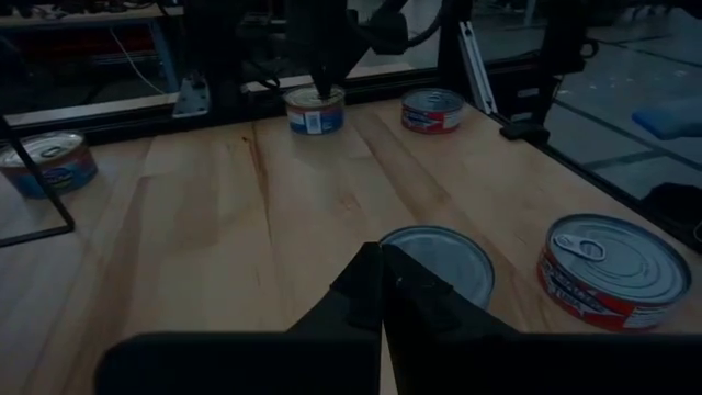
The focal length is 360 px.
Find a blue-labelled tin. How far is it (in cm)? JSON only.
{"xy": [315, 114], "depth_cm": 47.5}
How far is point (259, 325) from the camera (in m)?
0.253
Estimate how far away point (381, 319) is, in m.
0.064
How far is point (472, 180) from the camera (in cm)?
39.1
